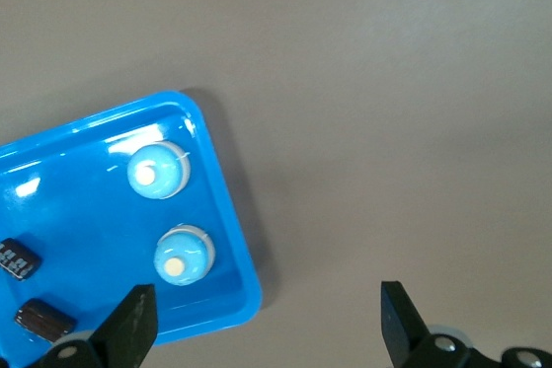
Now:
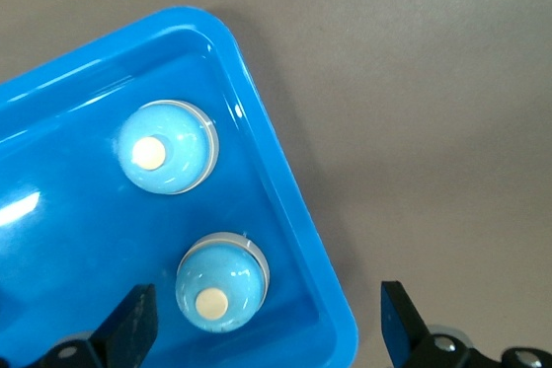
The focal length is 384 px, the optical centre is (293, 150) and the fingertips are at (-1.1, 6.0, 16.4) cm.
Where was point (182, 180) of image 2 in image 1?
[164, 191]
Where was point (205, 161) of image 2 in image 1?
[179, 180]
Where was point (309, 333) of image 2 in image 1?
[235, 294]
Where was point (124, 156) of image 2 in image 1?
[131, 175]
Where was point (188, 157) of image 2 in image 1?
[168, 178]
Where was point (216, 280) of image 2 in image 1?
[178, 254]
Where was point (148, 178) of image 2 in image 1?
[144, 189]
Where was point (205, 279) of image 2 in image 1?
[172, 253]
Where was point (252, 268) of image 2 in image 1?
[202, 250]
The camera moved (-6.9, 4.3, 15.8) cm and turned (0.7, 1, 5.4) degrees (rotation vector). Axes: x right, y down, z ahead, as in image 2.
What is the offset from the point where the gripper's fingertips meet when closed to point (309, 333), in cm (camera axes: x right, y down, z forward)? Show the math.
Match in image 1: (235, 294)
Lens distortion: small
Without the rotation = (235, 294) rotated by (-0.7, -1, -5.4) degrees = (242, 305)
Disparity in x = 242 - 309 = -67 px
Pixels from centre = 242 - 293 = -51 px
Depth = (focal length * move right - pixels from centre * move ahead) / disparity = (384 * (-6.9) - (-51) * 15.8) / (-67) = (-2649.6 - (-805.8)) / (-67) = -1843.8 / (-67) = 27.5 cm
Right of the camera: about 1.2 cm
Down from the camera: about 13.3 cm
From the fingertips = (right, down, depth) - fingertips = (1.2, 13.3, 27.5) - (-1.1, 6.0, 16.4) = (2.3, 7.3, 11.1) cm
Is that point where the fingertips would close? no
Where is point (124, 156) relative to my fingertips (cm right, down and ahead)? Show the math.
Match in image 1: (131, 175)
Lens distortion: small
Without the rotation = (131, 175) rotated by (-0.7, -1, -5.4) degrees = (126, 196)
Disparity in y = 196 - 156 = 40 px
Pixels from centre = 196 - 150 = 46 px
Depth = (focal length * move down - pixels from centre * move ahead) / disparity = (384 * 4.3 - 46 * 15.8) / 40 = (1651.2 - 726.8) / 40 = 924.4 / 40 = 23.1 cm
Right of the camera = (x - centre x) * depth / focal length = (124 - 293) * 23.1 / 384 = -10.2 cm
Down from the camera = (y - centre y) * depth / focal length = (156 - 150) * 23.1 / 384 = 0.4 cm
From the fingertips = (right, down, depth) - fingertips = (-10.2, 0.4, 23.1) - (-1.1, 6.0, 16.4) = (-9.1, -5.6, 6.7) cm
Is that point where the fingertips would close? no
